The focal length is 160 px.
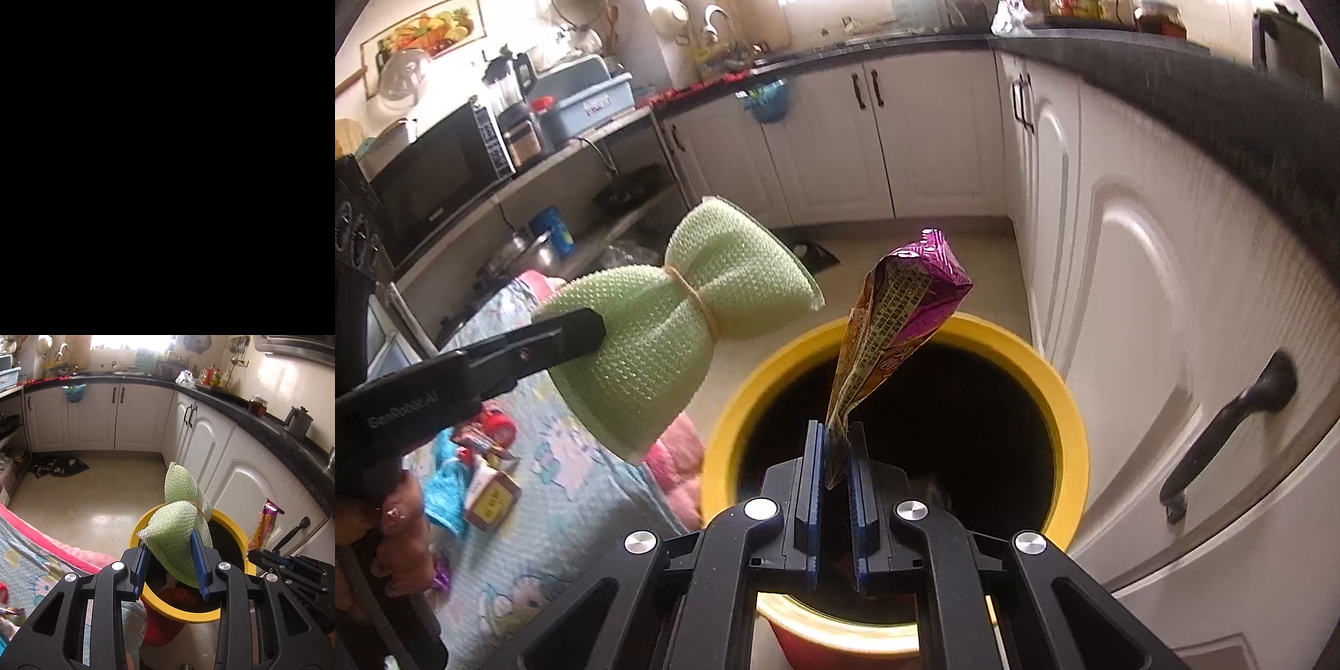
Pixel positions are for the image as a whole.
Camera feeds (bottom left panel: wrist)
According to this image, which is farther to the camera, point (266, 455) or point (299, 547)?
point (266, 455)

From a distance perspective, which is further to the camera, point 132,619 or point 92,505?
point 92,505

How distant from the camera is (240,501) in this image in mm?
441

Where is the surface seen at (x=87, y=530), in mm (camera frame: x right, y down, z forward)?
(-462, 163, 824)

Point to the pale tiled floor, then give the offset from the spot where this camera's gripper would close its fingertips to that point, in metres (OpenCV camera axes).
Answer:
[86, 503], offset (-0.535, -0.028, 0.827)

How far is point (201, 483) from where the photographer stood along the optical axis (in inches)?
26.99

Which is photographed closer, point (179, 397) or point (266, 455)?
point (266, 455)

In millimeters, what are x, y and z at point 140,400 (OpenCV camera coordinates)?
(-208, -764, 1012)

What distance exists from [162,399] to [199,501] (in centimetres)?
117.3

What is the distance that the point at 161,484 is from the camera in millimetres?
1240

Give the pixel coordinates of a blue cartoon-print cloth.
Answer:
[9, 541]

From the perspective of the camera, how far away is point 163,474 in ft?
4.37

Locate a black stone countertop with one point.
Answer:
(285, 435)

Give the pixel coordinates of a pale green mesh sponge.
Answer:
(179, 536)

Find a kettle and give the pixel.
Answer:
(298, 421)

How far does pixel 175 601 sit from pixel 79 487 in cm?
100.7

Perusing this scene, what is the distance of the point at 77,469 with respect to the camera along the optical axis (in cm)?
115.6

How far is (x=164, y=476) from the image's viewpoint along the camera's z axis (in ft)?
4.29

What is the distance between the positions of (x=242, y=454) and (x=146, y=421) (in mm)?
972

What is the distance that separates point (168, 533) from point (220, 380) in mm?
1565

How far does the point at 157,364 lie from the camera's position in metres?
1.14

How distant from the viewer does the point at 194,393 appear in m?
0.65

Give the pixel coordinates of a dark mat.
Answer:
(58, 465)
